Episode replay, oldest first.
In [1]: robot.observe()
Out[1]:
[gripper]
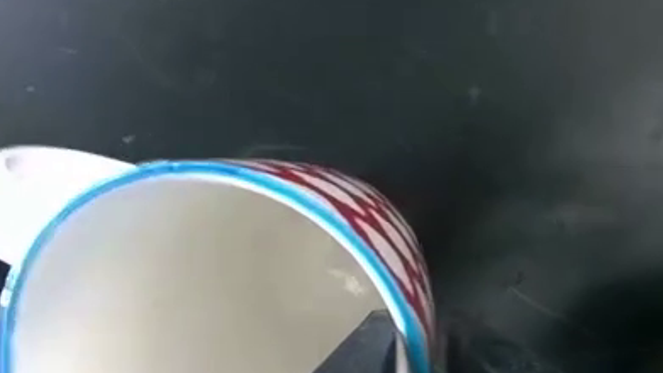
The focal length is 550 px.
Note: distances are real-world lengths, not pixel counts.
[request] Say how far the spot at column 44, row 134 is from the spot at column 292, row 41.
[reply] 10.3cm
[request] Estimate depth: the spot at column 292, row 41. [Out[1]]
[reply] 19.6cm
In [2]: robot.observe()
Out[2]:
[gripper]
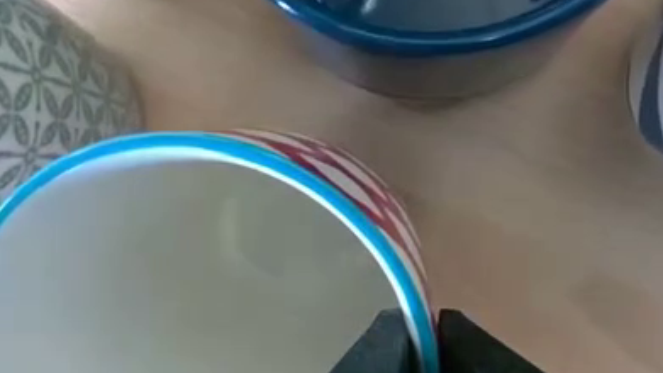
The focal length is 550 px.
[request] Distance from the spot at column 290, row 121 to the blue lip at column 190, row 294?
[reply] 7.7cm
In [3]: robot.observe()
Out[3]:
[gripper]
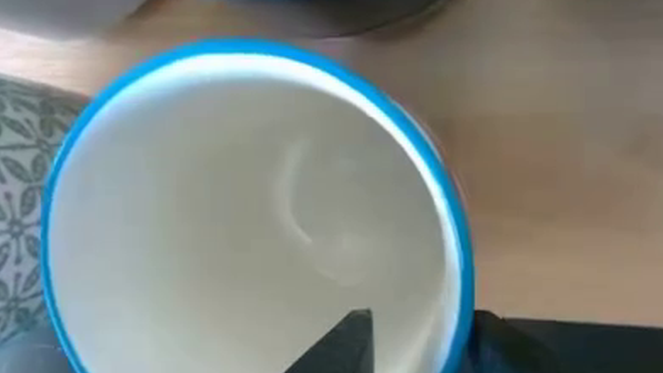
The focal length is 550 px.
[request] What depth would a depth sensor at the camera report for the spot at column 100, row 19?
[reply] 20.0cm
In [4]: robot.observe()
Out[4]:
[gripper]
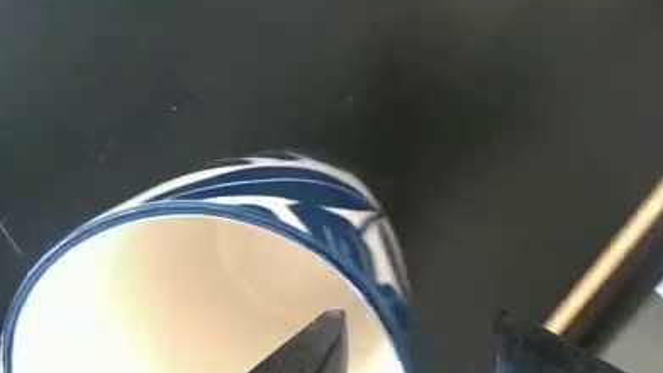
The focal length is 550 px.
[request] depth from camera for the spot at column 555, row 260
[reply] 20.9cm
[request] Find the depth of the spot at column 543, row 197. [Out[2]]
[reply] 18.7cm
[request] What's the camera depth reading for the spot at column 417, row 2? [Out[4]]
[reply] 19.6cm
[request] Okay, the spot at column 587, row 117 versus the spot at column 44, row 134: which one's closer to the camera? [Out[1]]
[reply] The spot at column 587, row 117
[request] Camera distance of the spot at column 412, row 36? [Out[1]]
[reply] 18.7cm
